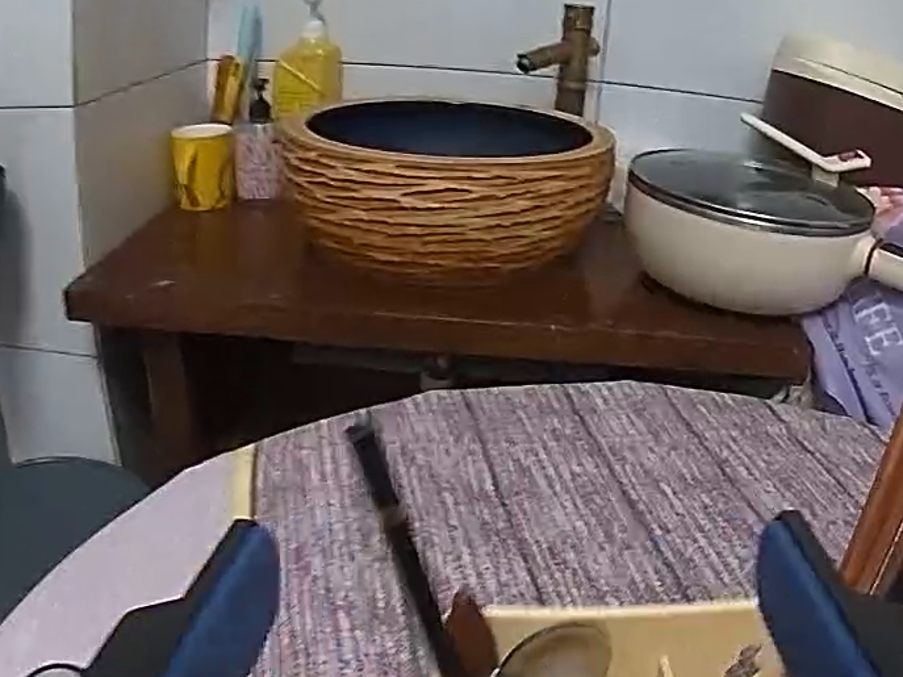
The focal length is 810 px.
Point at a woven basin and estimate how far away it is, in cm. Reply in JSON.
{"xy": [430, 189], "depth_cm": 76.3}
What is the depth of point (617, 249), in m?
0.985
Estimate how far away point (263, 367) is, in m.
1.043
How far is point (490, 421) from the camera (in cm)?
60.2
